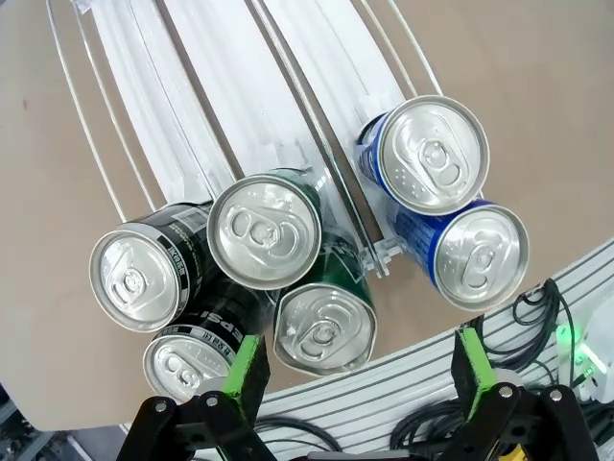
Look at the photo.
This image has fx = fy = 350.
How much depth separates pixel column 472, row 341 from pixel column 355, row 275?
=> 5.8 cm
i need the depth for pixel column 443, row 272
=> 14.9 cm
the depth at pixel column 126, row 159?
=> 29.1 cm
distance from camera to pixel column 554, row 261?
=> 28.7 cm
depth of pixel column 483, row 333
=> 45.2 cm
